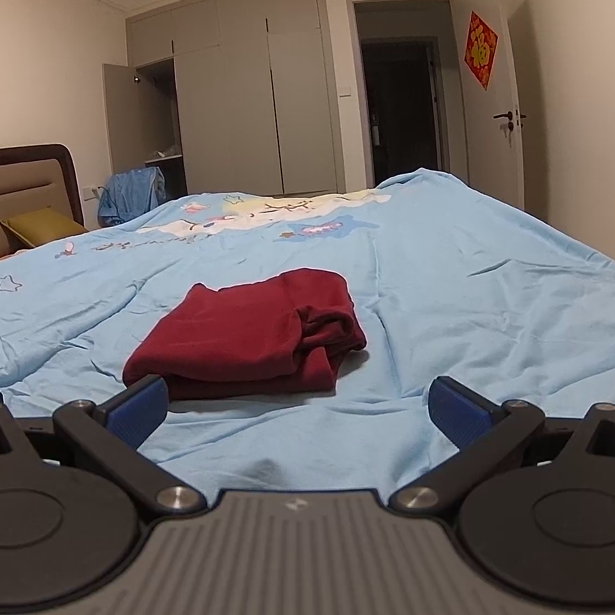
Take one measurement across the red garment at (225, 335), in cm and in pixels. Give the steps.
Actual span ≈ 23.8 cm
Edge pixels: (144, 341), (360, 326)
Span in pixels = √((360 - 144)² + (341 - 326)²) = 217 px
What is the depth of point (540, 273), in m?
0.554
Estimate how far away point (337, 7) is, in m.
2.697
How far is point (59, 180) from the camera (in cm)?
216.1
